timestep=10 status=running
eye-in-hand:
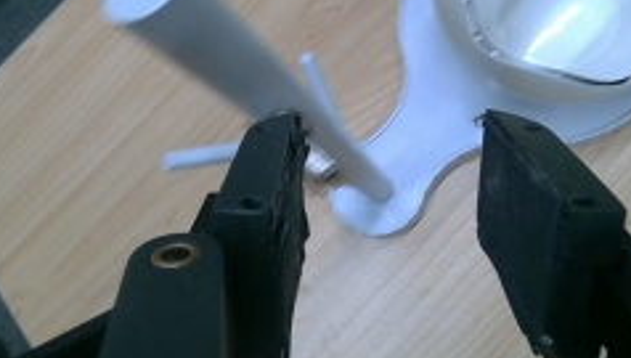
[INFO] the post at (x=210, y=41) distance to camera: 5.4in
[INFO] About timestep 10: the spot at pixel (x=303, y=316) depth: 14.0in
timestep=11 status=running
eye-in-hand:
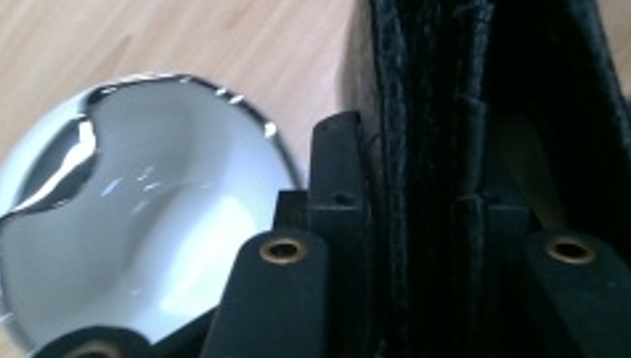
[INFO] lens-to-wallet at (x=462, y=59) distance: 3.2in
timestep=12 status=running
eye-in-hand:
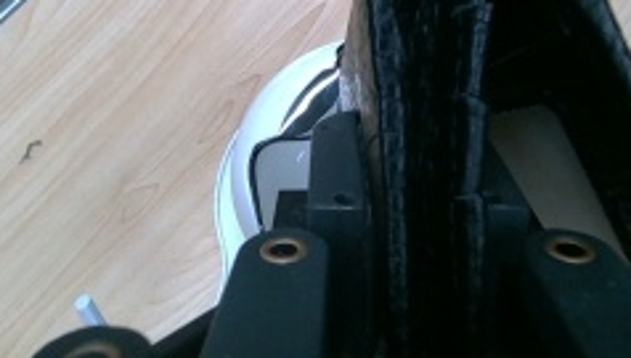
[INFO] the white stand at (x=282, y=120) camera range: 9.8in
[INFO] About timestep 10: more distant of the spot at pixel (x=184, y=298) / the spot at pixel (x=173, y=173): The spot at pixel (x=173, y=173)
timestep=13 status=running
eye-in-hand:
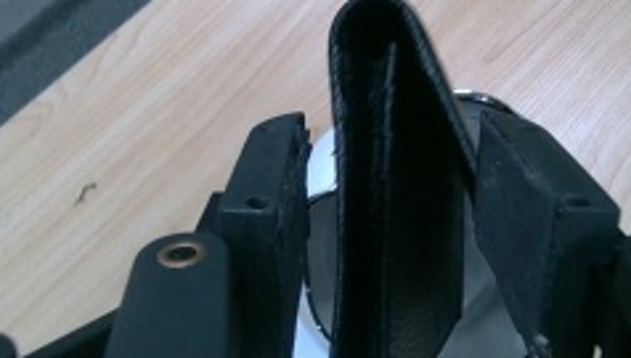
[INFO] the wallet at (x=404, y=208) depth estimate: 4.2in
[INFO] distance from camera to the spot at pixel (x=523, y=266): 3.3in
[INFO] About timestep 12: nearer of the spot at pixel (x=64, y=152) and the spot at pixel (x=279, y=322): The spot at pixel (x=279, y=322)
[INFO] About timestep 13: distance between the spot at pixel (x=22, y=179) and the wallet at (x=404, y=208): 14.5in
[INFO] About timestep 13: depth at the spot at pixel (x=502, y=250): 3.7in
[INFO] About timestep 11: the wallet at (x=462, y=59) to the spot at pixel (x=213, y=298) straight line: 9.8in
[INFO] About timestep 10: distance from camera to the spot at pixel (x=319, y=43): 15.2in
